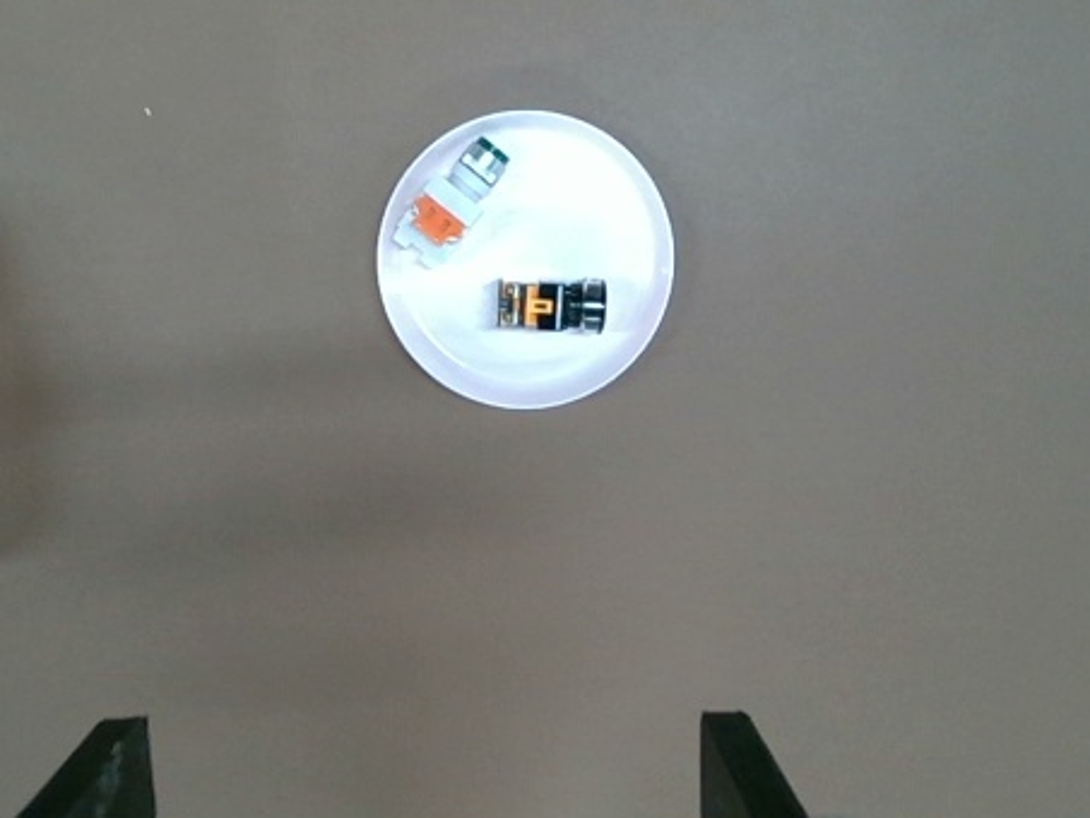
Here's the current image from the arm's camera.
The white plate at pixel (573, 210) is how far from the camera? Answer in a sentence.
Looking through the camera, the white plate at pixel (573, 210) is about 58.5 centimetres away.
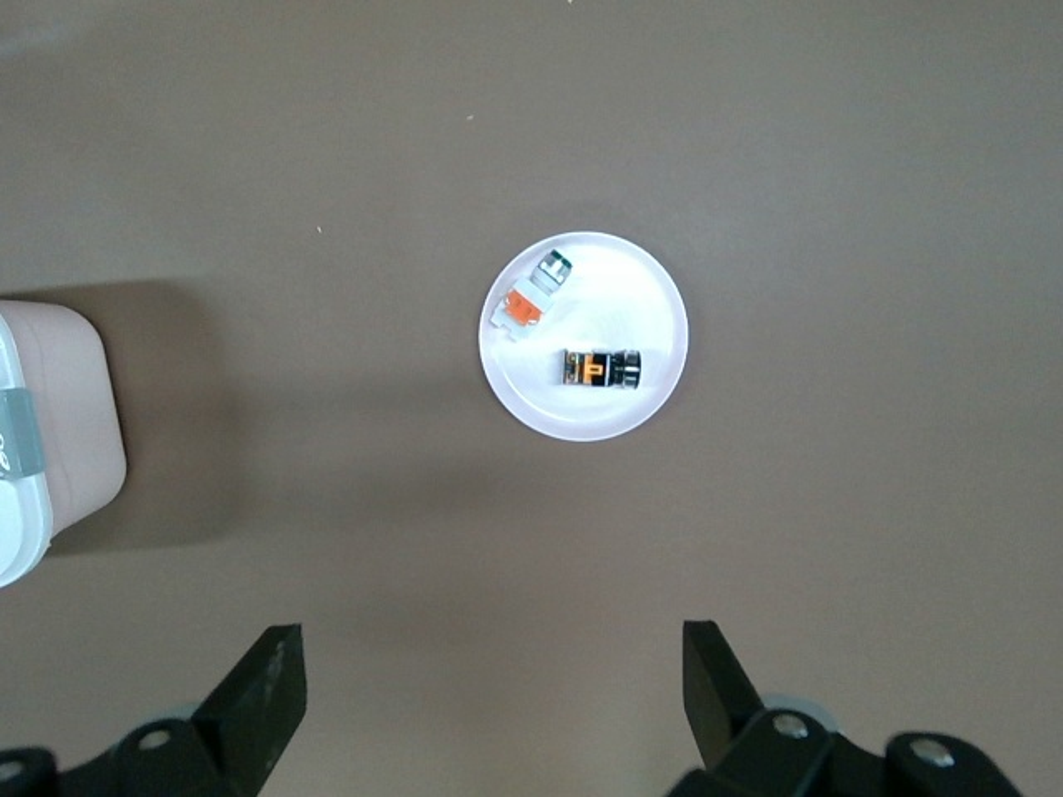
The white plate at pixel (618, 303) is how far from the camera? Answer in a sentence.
Looking through the camera, the white plate at pixel (618, 303) is about 57.5 centimetres away.
